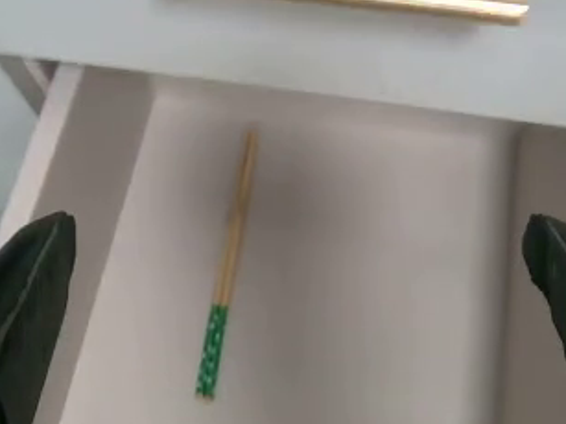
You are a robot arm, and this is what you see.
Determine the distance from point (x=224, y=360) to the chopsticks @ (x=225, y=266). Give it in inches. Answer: approx 2.7 in
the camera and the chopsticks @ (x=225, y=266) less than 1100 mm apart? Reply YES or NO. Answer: YES
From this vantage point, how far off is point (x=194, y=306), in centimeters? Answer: About 44.5 cm from the camera.
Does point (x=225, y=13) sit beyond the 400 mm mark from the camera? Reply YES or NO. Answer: NO
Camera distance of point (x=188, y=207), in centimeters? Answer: The depth is 47.3 cm.
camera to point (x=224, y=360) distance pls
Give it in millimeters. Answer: I'd say 431 mm.
